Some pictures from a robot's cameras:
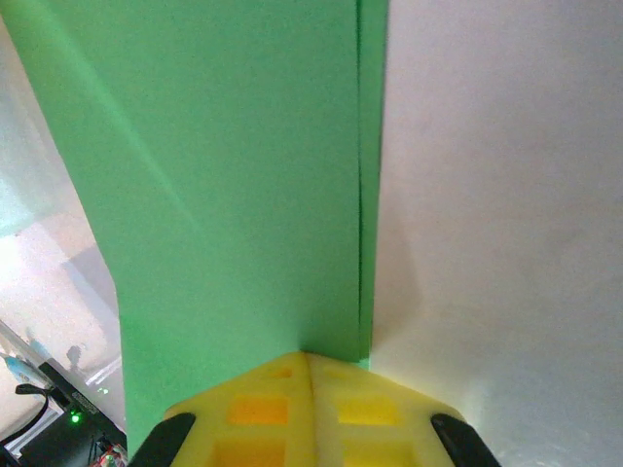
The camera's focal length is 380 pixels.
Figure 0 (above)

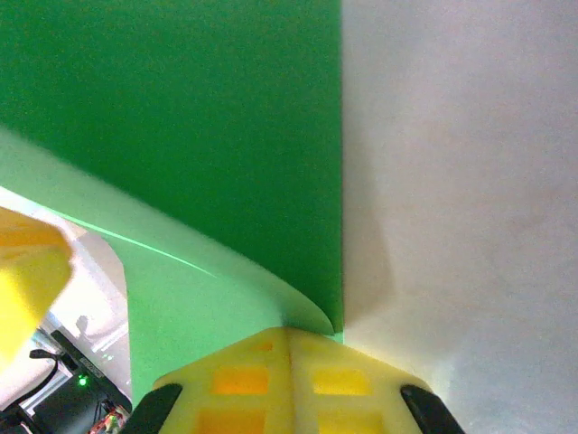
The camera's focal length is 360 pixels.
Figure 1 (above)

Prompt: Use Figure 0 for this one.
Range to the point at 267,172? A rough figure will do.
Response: 6 centimetres.

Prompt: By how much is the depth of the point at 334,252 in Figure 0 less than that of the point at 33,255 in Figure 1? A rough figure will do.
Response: 6 centimetres.

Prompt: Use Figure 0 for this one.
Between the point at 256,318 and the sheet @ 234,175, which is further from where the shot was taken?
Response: The point at 256,318.

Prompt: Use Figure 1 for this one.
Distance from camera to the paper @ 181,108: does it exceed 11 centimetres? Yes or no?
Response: No.

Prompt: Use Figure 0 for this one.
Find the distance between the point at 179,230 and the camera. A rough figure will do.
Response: 9 centimetres.

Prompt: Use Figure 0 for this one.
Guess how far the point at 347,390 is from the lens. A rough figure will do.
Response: 7 centimetres.

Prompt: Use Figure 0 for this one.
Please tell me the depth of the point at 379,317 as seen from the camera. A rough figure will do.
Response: 7 centimetres.

